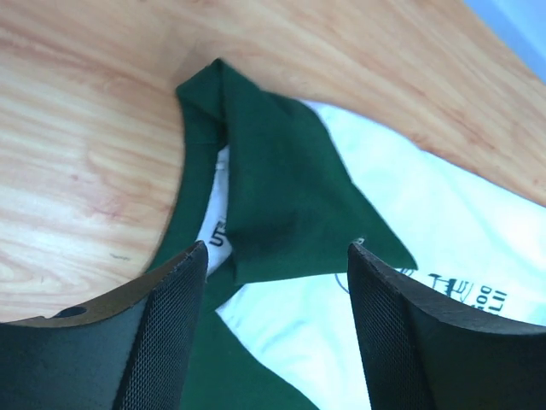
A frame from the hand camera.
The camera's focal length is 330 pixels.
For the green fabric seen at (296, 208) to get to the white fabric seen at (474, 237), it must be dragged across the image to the right.
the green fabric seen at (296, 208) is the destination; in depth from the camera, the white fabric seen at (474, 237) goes closer
